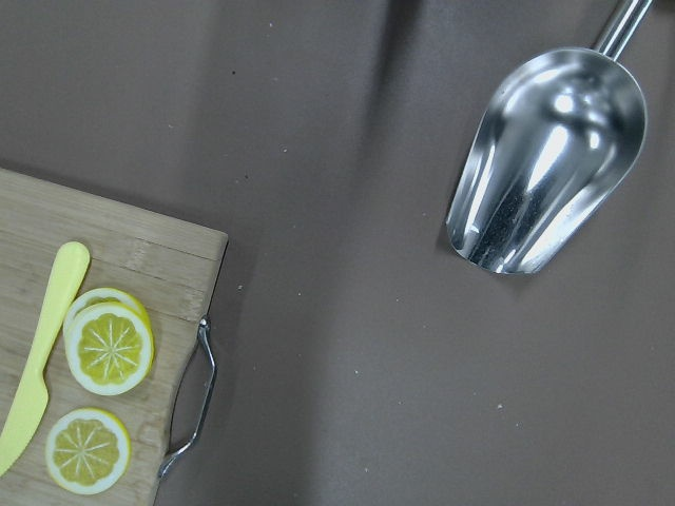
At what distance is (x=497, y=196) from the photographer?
323mm

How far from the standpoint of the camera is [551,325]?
1.125ft

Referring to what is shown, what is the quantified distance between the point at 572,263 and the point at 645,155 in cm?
9.1

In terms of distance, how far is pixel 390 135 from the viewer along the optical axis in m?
0.35

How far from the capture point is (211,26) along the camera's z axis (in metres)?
0.35

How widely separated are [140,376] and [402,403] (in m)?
0.18

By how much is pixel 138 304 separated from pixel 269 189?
4.71 inches

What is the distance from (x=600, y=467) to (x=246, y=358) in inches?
10.26

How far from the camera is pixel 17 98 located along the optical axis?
35.9 cm

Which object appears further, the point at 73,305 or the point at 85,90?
the point at 85,90

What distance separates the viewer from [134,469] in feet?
1.10

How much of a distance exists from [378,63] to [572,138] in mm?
141

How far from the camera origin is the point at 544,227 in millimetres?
318

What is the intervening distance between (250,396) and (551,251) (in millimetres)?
230

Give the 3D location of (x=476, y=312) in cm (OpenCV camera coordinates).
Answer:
(9.7, 4.3, 34.5)

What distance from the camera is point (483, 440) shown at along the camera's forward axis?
0.34 m

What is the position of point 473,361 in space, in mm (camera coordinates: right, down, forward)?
(95, 78, 345)

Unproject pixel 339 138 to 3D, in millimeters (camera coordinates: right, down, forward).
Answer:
(0, -81, 350)

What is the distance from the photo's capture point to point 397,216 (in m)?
0.35
